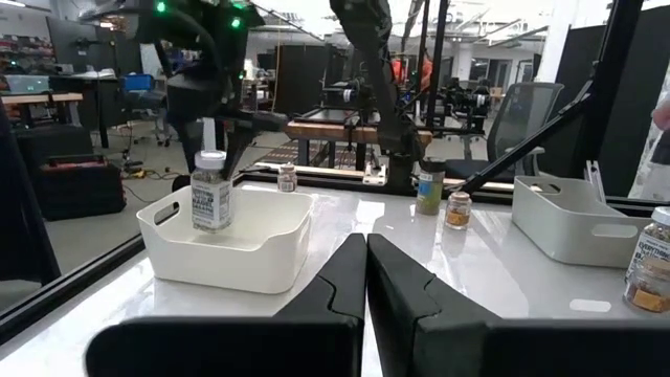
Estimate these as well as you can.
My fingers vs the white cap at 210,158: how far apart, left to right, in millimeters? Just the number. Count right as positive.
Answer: -167
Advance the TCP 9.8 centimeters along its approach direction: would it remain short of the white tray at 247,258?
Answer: yes
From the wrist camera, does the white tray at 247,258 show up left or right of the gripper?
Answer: left
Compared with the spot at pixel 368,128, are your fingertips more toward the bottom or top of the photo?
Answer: bottom
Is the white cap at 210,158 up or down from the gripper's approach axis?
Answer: down
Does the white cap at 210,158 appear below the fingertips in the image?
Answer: no
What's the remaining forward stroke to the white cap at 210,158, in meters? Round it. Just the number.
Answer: 0.31
